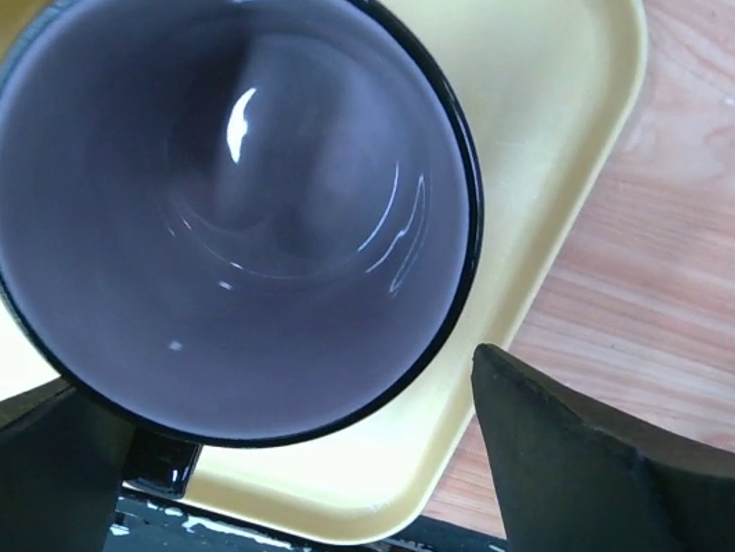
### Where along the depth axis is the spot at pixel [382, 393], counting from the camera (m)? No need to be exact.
Approx. 0.10 m.

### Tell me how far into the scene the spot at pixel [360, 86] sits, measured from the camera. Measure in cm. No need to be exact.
Approx. 15 cm.

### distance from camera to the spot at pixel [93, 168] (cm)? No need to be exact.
Approx. 12 cm.

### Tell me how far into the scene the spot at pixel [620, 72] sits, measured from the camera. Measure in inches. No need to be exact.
Approx. 6 in.

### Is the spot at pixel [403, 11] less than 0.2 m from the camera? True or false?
True.

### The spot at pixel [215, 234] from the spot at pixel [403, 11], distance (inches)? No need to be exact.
Approx. 3 in.

